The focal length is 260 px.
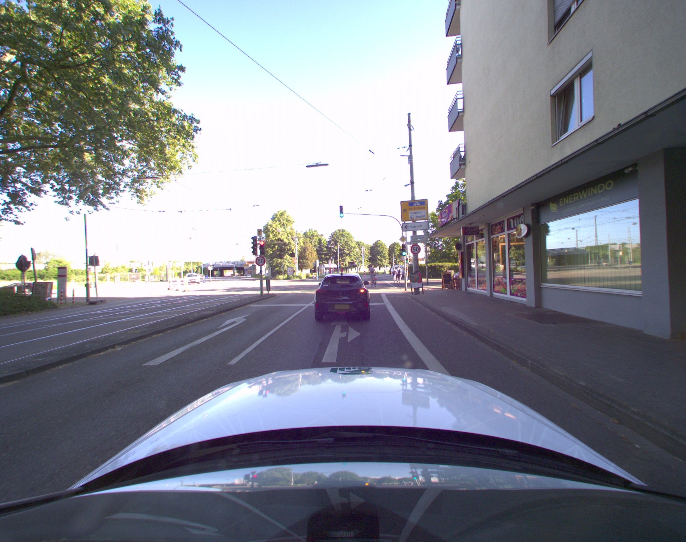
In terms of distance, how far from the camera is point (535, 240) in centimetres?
788

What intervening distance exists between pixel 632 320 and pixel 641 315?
1.50 ft

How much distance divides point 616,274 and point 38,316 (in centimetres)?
1988

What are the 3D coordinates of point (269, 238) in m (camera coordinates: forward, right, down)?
(54.11, -16.52, -6.48)

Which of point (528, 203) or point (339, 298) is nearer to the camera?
point (339, 298)

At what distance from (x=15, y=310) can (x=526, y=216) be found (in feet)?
70.5

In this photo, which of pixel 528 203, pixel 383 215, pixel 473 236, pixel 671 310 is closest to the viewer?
pixel 671 310

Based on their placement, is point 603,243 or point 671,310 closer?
point 671,310

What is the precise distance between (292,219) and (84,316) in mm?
49323

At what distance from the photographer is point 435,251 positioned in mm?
38671

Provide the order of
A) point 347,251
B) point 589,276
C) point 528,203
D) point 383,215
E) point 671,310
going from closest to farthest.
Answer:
1. point 671,310
2. point 589,276
3. point 528,203
4. point 383,215
5. point 347,251

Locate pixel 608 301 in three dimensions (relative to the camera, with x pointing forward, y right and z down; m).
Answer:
(5.59, 5.67, 0.69)

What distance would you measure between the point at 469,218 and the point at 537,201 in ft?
8.01

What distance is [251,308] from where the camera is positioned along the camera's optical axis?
1080 cm

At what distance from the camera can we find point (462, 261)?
14.0 m

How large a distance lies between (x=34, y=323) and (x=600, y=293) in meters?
16.8

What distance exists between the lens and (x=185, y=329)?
6985 millimetres

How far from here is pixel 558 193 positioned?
273 inches

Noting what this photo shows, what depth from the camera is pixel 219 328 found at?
694 cm

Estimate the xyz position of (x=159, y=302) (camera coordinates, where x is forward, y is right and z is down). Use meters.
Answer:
(14.68, -10.75, 1.84)

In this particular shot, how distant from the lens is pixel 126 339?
5.61 metres

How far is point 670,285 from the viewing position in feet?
14.3

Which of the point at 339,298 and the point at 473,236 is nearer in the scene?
the point at 339,298
